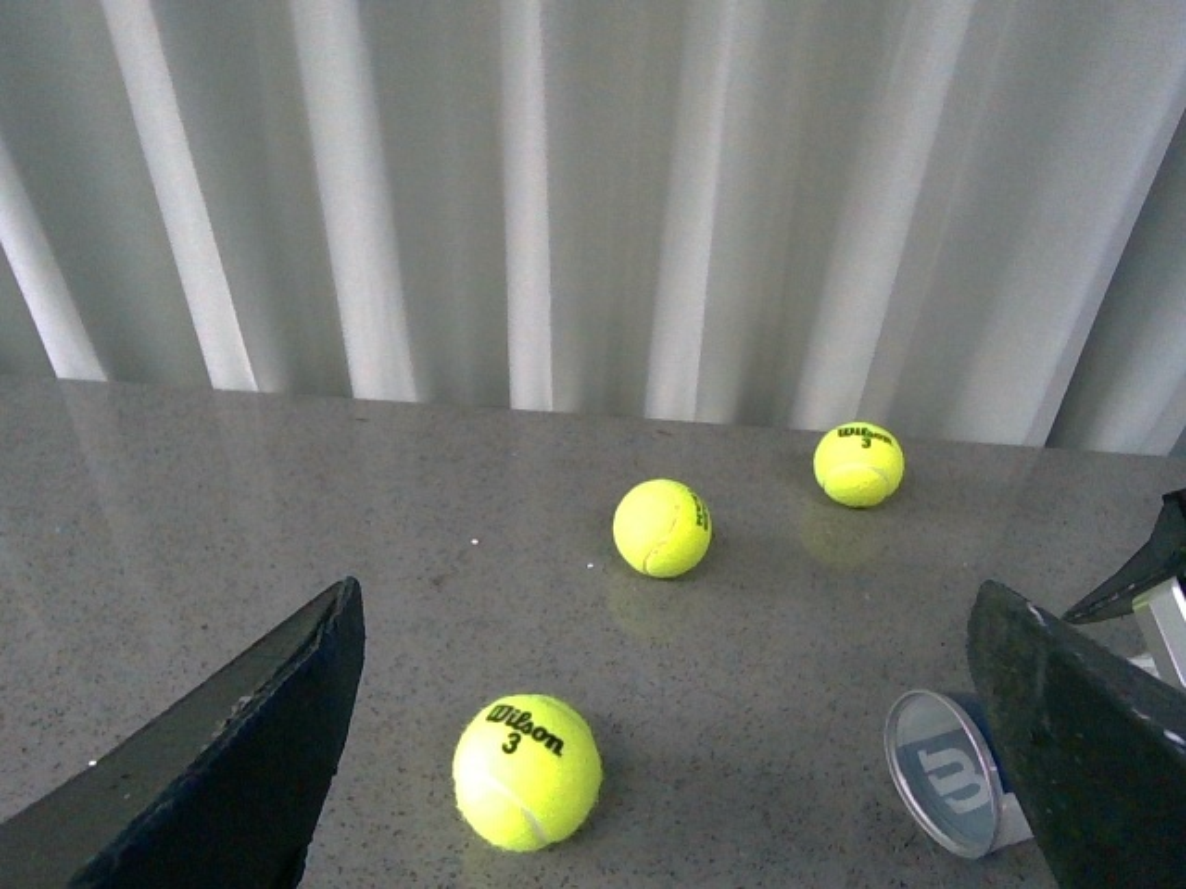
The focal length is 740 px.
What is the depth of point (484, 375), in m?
0.727
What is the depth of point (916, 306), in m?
0.645
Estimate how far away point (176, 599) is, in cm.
47.2
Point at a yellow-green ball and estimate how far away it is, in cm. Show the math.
Position in the image: (525, 760)
Opposite edges: (453, 773), (601, 773)
Apparent size = 601 - 453 = 148 px
Physical size ≈ 6.6 cm
Depth = focal length × physical size / apparent size = 740 × 6.6 / 148 = 33.0 cm
